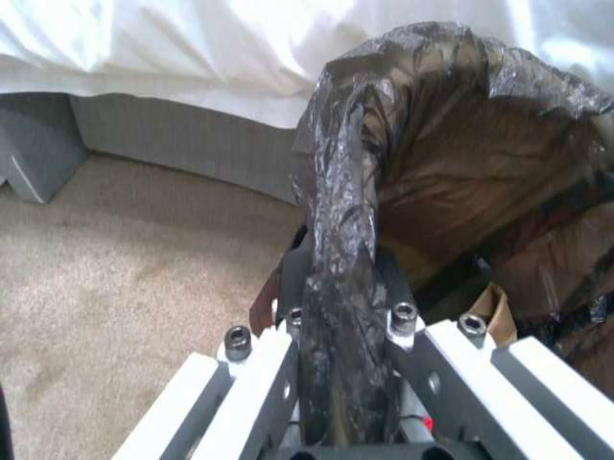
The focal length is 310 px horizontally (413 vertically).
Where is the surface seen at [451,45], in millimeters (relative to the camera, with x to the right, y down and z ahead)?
(65, -64, 140)

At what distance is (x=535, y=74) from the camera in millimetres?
150

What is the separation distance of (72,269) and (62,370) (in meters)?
0.123

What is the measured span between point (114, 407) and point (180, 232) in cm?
21.8

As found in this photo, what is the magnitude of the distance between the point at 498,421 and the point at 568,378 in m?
0.025

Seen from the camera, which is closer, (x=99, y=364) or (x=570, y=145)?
(x=570, y=145)

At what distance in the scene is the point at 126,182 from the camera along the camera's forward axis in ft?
1.839

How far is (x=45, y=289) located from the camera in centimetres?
44.2

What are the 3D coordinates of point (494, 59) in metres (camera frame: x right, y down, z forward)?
(0.088, -0.061, 0.145)

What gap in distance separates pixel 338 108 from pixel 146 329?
0.410 m

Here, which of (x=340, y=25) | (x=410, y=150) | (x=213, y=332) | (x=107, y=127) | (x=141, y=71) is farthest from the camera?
(x=107, y=127)

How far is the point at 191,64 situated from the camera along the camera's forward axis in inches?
13.08

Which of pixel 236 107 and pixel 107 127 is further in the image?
pixel 107 127

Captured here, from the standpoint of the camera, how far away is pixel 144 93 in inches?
14.48

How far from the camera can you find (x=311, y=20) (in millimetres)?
297

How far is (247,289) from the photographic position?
1.580ft

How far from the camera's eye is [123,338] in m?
0.419

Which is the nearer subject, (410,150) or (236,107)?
(410,150)

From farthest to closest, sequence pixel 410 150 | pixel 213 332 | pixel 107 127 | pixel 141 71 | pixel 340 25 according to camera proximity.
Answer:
pixel 107 127, pixel 213 332, pixel 141 71, pixel 340 25, pixel 410 150

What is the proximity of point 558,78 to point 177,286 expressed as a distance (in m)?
0.466

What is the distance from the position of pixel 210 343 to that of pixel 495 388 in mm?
412

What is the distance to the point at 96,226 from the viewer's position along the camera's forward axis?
50.7cm

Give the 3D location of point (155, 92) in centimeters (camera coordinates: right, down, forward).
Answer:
(-17.9, -12.5, 36.5)
